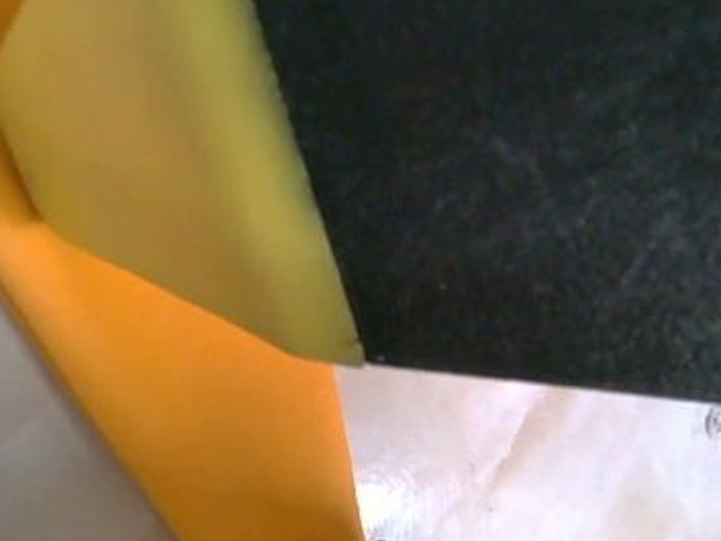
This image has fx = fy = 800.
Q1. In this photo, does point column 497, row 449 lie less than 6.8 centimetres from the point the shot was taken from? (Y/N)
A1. N

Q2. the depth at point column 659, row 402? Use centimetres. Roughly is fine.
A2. Depth: 13 centimetres.

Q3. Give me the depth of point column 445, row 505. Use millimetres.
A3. About 105 millimetres from the camera.

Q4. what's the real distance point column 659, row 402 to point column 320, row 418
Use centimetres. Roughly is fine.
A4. Estimated: 7 centimetres.

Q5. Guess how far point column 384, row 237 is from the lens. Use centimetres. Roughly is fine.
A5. Around 5 centimetres.

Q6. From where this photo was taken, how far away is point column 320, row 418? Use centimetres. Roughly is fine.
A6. I'd estimate 9 centimetres.

